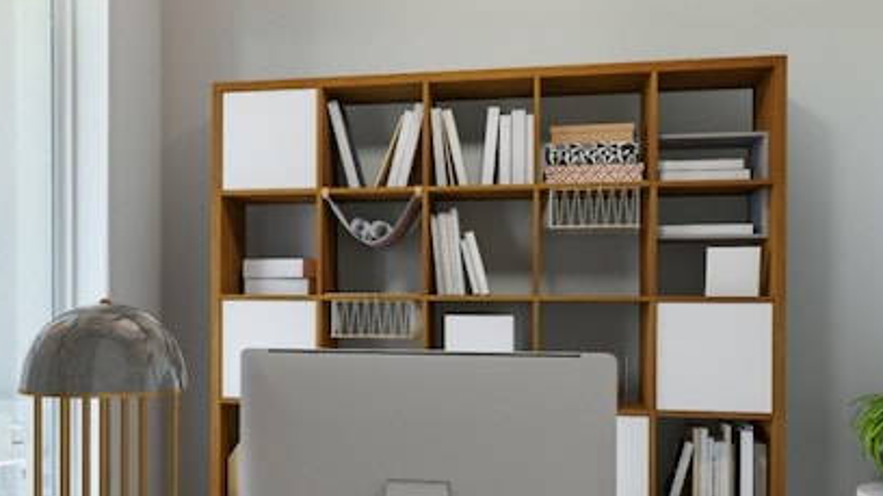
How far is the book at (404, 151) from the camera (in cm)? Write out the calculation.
Edges: (414, 105), (399, 187)
Physical span ≈ 29.0 cm
Apparent span = √((414 - 399)² + (187 - 105)²) = 83 px
Focal length ≈ 1000 px
Distance = focal length · physical span / apparent span = 1000 · 29.0 / 83 = 349.4 cm
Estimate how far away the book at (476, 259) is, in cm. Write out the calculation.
Edges: (466, 230), (481, 296)
Physical span ≈ 23.2 cm
Apparent span = √((481 - 466)² + (296 - 230)²) = 68 px
Distance = focal length · physical span / apparent span = 1000 · 23.2 / 68 = 341.2 cm
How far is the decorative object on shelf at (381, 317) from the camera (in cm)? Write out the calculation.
Edges: (329, 320), (421, 322)
Physical span ≈ 32.7 cm
Apparent span = √((421 - 329)² + (322 - 320)²) = 92 px
Distance = focal length · physical span / apparent span = 1000 · 32.7 / 92 = 355.4 cm
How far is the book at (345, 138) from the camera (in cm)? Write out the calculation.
Edges: (332, 99), (355, 188)
Physical span ≈ 32.3 cm
Apparent span = √((355 - 332)² + (188 - 99)²) = 92 px
Distance = focal length · physical span / apparent span = 1000 · 32.3 / 92 = 351.1 cm
